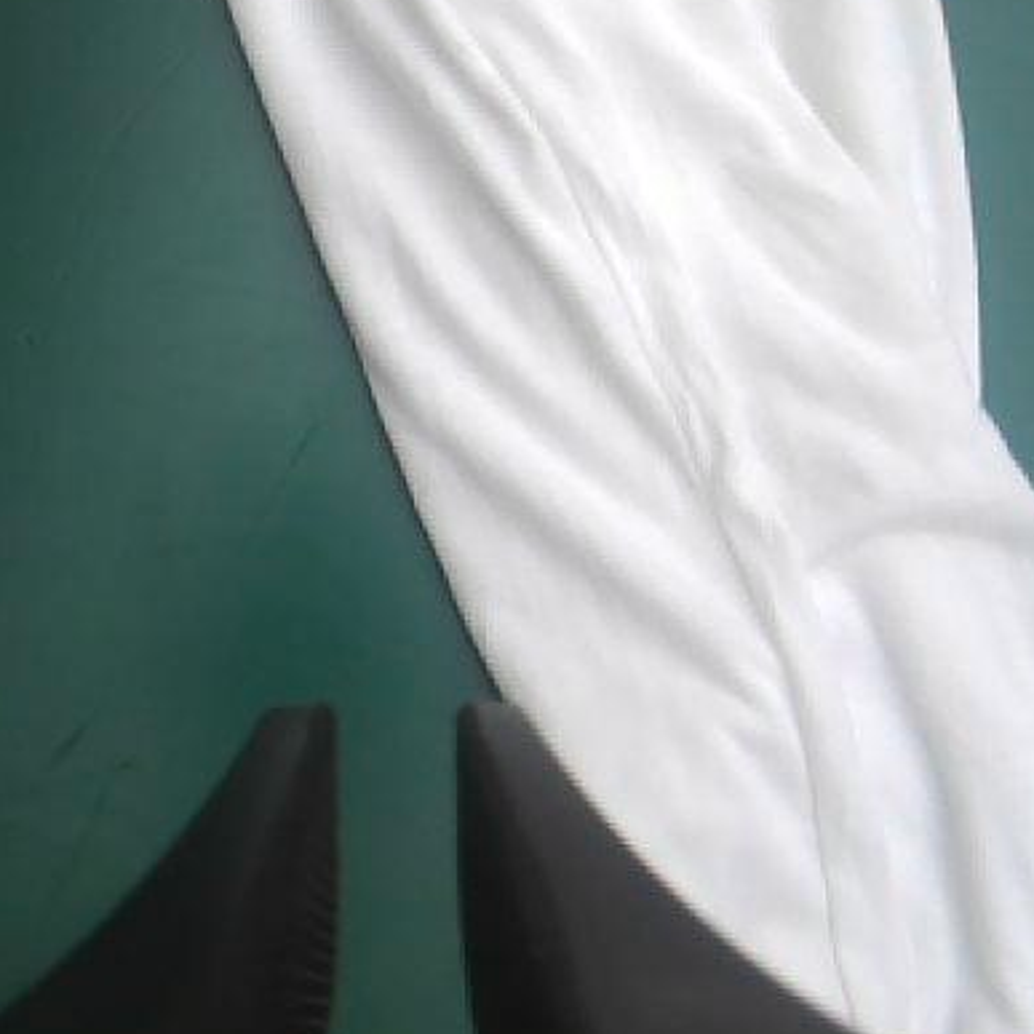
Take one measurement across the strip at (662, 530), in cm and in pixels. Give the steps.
True span ~ 13.2 cm
Opposite edges: (454, 598), (993, 423)
Span in pixels = sqrt((993 - 454)**2 + (598 - 423)**2) = 567 px
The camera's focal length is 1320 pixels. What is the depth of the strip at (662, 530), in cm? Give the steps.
Distance = focal length * true span / span in pixels = 1320 * 13.2 / 567 = 30.7 cm
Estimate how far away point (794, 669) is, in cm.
30.4
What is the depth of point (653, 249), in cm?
30.5
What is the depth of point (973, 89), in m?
0.312
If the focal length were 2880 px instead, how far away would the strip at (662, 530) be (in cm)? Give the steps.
Distance = focal length * true span / span in pixels = 2880 * 13.2 / 567 = 67.0 cm
